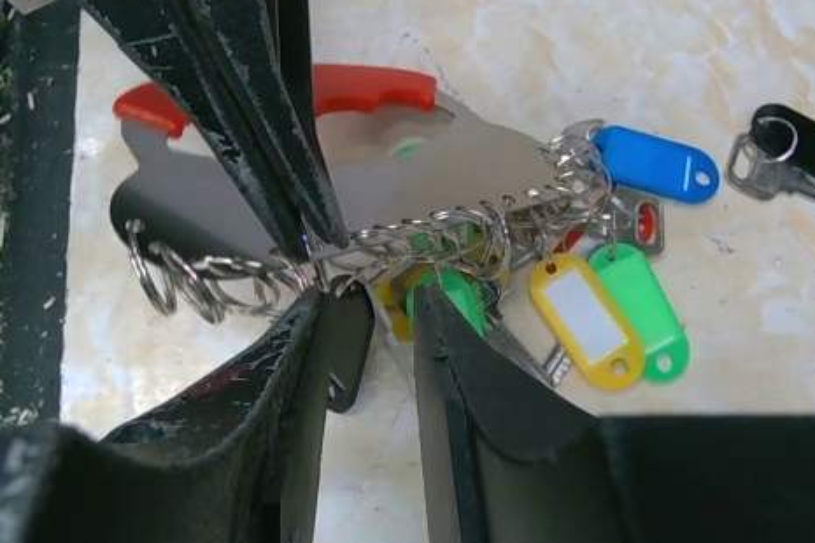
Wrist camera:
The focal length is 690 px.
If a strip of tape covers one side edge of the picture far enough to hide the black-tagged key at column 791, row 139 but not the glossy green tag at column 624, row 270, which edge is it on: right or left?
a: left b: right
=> b
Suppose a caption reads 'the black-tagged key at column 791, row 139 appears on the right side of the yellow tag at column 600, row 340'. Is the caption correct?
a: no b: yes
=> b
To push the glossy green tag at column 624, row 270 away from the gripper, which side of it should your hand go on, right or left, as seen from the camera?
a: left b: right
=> a
